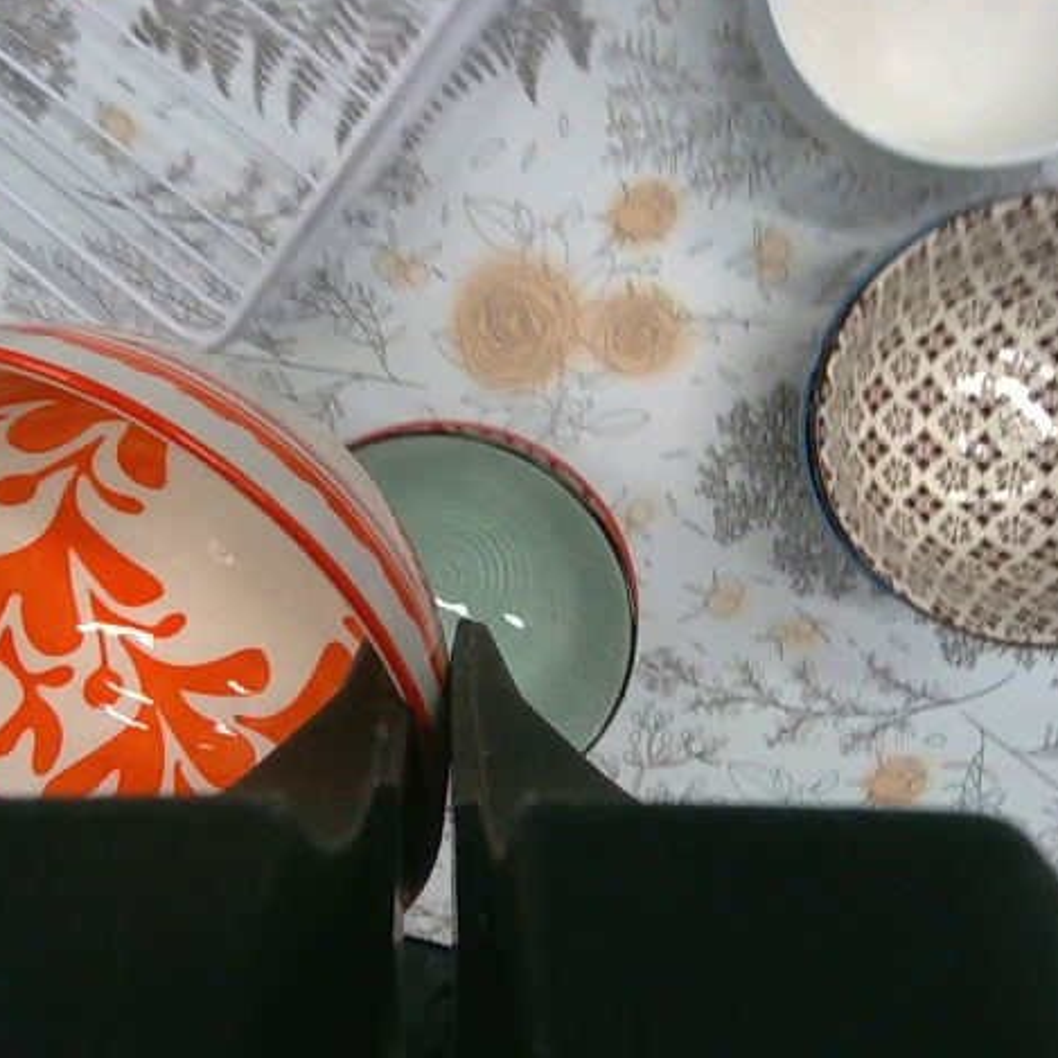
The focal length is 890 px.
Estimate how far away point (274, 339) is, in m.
0.31
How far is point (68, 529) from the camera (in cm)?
16.9
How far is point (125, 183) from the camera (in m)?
0.31
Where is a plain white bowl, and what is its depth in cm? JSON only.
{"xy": [955, 71], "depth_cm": 27.8}
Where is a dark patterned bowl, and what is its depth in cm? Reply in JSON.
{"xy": [986, 427], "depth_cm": 27.2}
